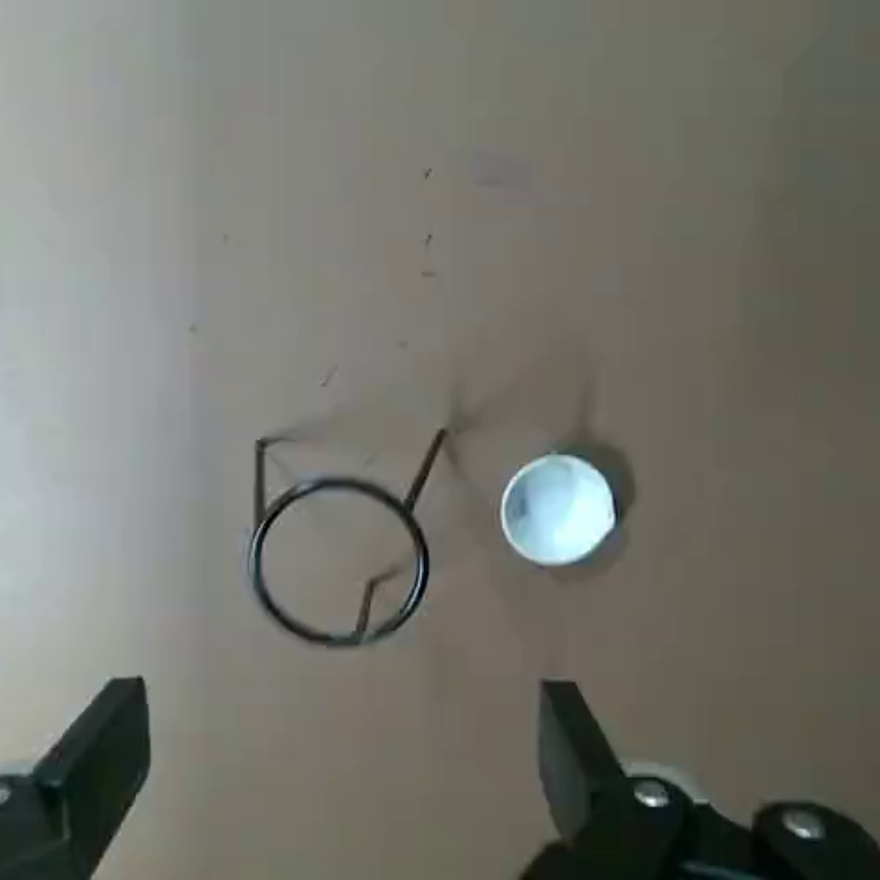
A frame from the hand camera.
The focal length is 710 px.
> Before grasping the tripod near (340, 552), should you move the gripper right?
No.
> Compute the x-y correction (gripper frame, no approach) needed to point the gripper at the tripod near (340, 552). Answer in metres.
left by 0.022 and down by 0.048
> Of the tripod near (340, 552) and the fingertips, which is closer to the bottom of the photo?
The fingertips.
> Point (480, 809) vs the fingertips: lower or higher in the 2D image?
Lower.
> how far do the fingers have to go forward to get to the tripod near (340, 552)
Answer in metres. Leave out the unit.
0.289
